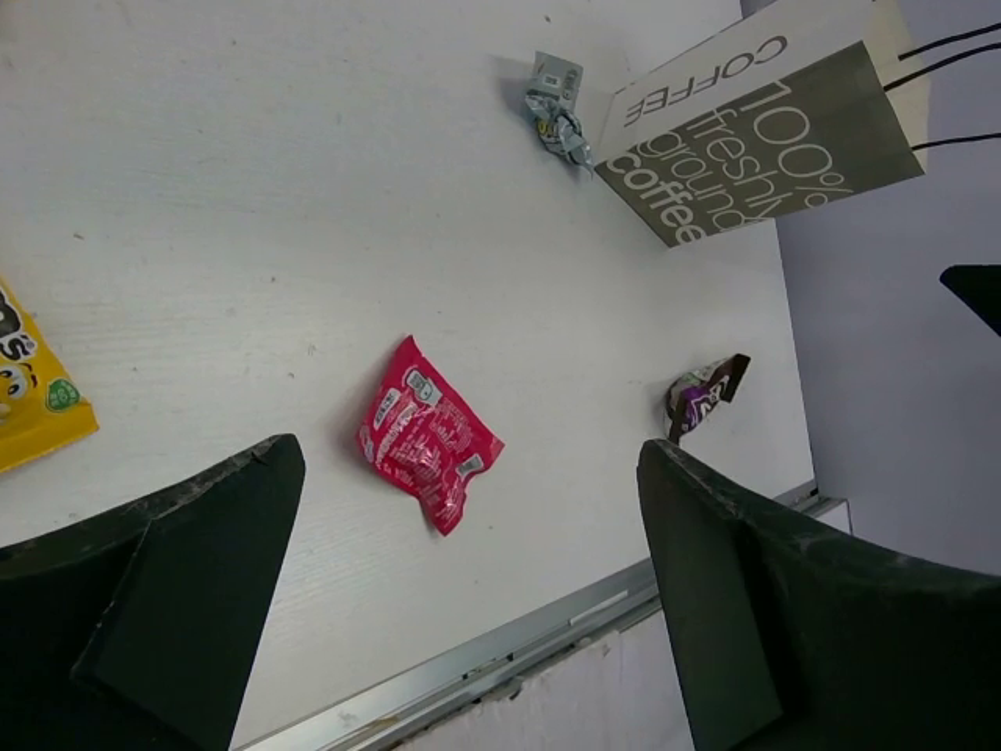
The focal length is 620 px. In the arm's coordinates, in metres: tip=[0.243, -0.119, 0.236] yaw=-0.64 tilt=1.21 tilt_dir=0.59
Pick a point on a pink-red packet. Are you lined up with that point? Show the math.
Pink-red packet: pixel (427, 437)
Spot straight below the gripper: (194, 477)
Gap right in the picture ≈ 0.132 m
Gap up in the picture ≈ 0.029 m
Picture right, in the arm's axes = (cos(yaw), sin(yaw)) = (cos(-0.64), sin(-0.64)) = (0.802, -0.597)
Picture up, in the arm's axes = (-sin(yaw), cos(yaw)) = (0.597, 0.802)
Move = gap right · picture right + gap up · picture up = 0.132 · (0.802, -0.597) + 0.029 · (0.597, 0.802) = (0.123, -0.056) m
Goal = tip + move = (0.243, -0.119) + (0.123, -0.056) = (0.366, -0.175) m
Distance to move = √(0.123² + (-0.056)²) = 0.135 m
Lined up (within 0.02 m)? 0.135 ≥ 0.02, so no
